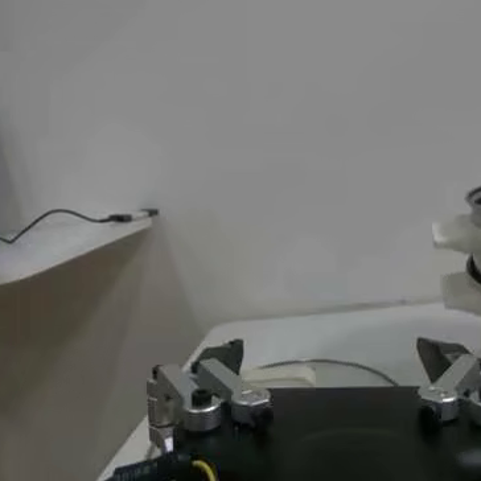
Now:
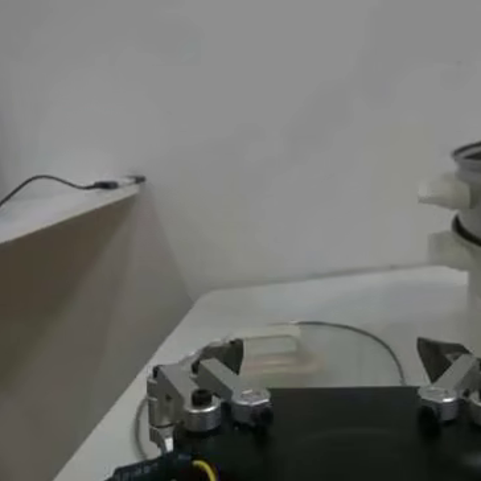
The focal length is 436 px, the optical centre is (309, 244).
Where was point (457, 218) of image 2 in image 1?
[472, 261]
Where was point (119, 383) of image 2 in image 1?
[127, 415]
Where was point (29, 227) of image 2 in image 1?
[45, 264]
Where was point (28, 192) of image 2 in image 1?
[44, 225]
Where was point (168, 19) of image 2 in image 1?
[185, 58]
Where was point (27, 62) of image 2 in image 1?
[47, 99]
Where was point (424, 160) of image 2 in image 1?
[436, 195]
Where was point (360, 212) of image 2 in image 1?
[371, 246]
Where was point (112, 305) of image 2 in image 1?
[123, 337]
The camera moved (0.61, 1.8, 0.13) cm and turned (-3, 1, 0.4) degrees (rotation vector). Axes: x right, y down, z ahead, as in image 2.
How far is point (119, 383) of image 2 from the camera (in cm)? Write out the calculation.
In image 1: (127, 415)
Lens distortion: small
Without the rotation = (127, 415) rotated by (3, -1, -0.4) degrees = (123, 392)
Shift in y = 392 - 383 = 9 px, too small to triangulate
Depth ≈ 87.1 cm
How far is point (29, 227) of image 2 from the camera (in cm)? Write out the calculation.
In image 1: (45, 264)
Lens distortion: small
Without the rotation = (45, 264) rotated by (3, -1, -0.4) degrees = (35, 243)
Shift in y = 243 - 227 = 16 px
Pixels from centre = 243 - 244 = -1 px
Depth = (focal length * move down - pixels from centre * move ahead) / shift = (436 * 1.8 - (-1) * 0.13) / 16 = (784.8 - (-0.13)) / 16 = 784.93 / 16 = 49.1 cm
